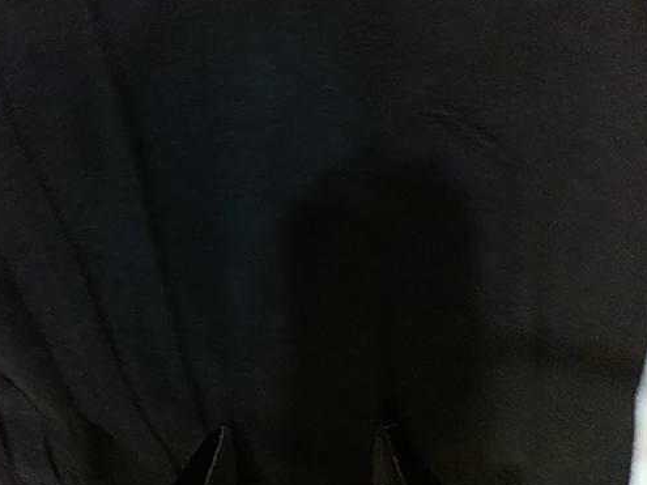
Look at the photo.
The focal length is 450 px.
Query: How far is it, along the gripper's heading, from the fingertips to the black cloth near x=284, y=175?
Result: Approximately 0.9in.
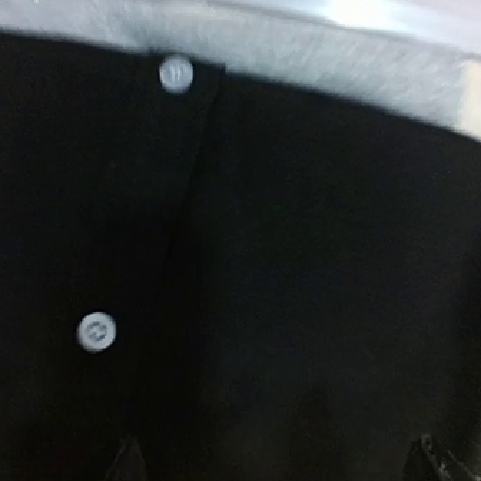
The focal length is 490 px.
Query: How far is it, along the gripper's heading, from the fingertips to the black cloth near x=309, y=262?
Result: Approximately 2.9in.
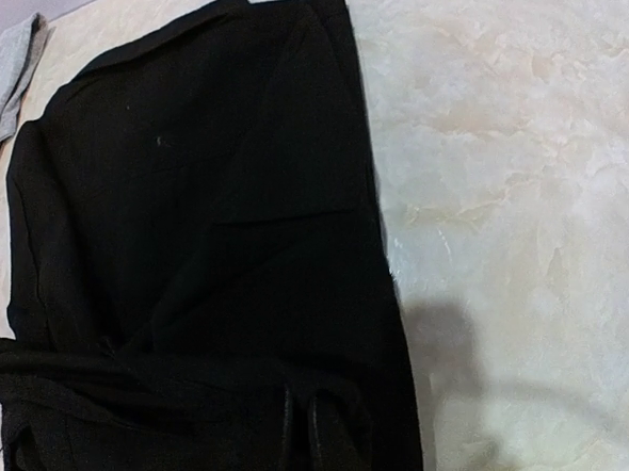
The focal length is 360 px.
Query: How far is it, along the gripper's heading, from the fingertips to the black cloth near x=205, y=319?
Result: Approximately 2.5in.
